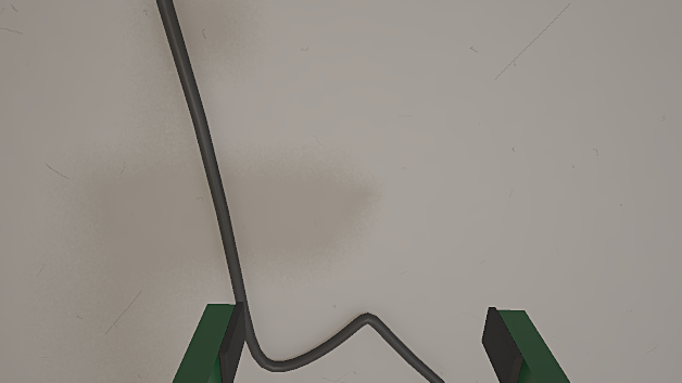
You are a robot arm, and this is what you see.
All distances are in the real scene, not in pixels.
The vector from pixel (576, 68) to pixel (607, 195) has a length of 8 centimeters.
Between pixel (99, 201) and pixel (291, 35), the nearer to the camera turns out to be pixel (291, 35).
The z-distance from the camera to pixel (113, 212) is 23 centimeters.
